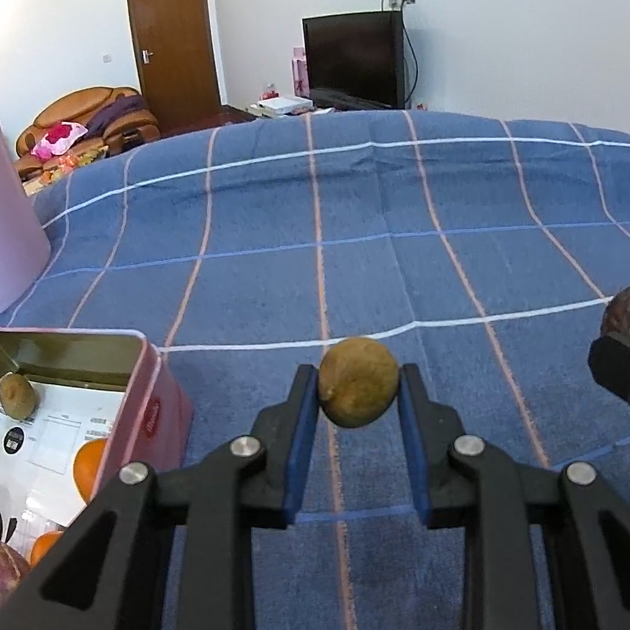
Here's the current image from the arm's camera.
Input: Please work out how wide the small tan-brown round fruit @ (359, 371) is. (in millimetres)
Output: Roughly 24 millimeters
